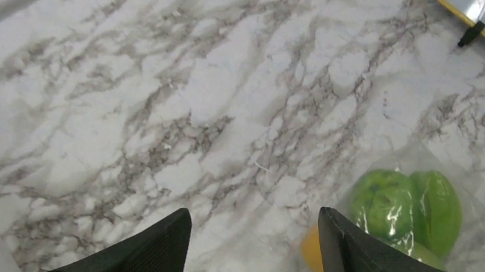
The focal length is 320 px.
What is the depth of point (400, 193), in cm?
31.9
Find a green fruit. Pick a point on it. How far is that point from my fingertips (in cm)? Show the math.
Where the fingertips would meet: at (254, 214), depth: about 14.9 cm
Green fruit: at (439, 203), depth: about 33.3 cm
Ahead = object depth - fingertip depth = 33.3 - 14.9 = 18.4 cm
Right of the fingertips: about 18.3 cm
Down from the fingertips: about 1.2 cm
Total distance = sqrt(ahead^2 + right^2 + down^2) = sqrt(18.4^2 + 18.3^2 + 1.2^2) = 26.0 cm
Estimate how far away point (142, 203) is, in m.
0.382
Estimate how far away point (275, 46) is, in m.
0.450
